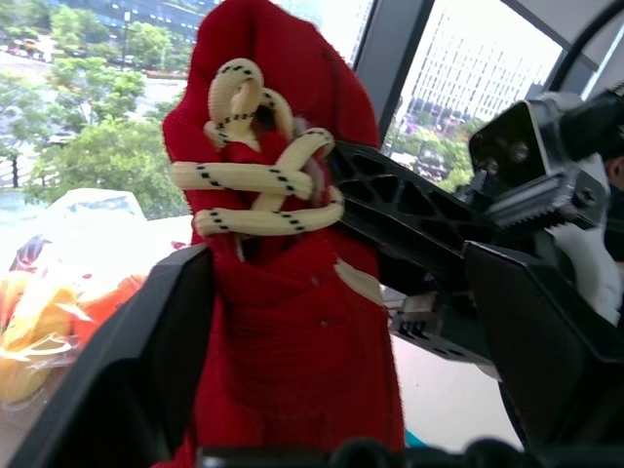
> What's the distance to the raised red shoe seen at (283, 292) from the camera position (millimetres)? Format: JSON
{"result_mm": 92}
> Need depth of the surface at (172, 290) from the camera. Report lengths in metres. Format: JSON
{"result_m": 0.072}
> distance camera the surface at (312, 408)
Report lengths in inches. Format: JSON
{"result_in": 3.7}
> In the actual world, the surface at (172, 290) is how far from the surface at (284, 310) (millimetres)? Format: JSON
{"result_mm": 29}
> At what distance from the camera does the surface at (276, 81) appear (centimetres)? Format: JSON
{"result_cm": 10.8}
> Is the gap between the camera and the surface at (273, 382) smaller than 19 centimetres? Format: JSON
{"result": true}
